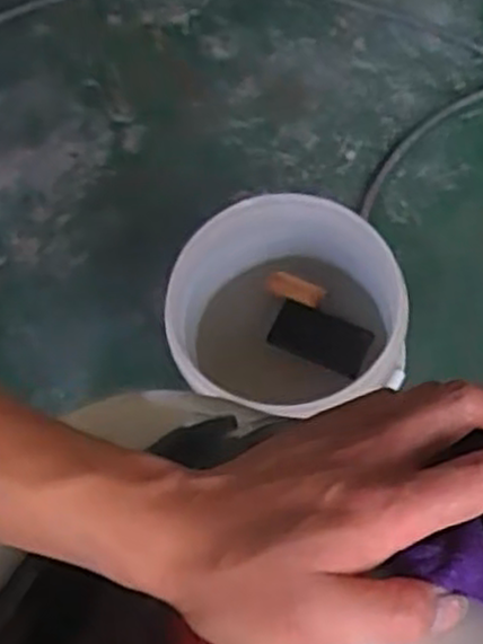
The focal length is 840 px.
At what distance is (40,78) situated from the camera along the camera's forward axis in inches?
63.42

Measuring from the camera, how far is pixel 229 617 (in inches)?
11.79

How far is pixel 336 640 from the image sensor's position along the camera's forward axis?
11.59 inches

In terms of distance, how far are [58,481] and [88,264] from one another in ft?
3.818

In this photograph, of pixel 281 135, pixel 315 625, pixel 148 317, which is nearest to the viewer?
pixel 315 625

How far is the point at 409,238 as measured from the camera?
4.802ft

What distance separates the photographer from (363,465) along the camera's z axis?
0.314 meters

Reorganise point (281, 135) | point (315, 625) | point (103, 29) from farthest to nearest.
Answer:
point (103, 29) > point (281, 135) > point (315, 625)

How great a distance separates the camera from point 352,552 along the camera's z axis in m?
0.297

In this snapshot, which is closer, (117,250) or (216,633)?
(216,633)

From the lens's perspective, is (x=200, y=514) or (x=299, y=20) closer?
(x=200, y=514)

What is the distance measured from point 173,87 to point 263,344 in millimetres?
679

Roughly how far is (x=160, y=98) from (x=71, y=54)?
20.3 centimetres

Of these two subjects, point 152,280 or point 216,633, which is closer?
point 216,633

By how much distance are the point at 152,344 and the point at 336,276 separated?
383 millimetres

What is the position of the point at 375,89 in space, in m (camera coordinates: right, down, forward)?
(0.247, -0.431, 1.534)

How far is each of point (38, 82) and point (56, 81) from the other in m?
0.034

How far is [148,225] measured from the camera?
1.457m

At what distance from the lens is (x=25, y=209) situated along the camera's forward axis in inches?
59.35

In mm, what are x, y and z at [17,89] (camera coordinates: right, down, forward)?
(-421, -439, 1607)

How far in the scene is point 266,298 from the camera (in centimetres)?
114.8

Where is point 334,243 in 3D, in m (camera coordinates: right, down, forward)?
(0.122, -0.103, 1.092)

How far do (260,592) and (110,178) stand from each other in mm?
1307
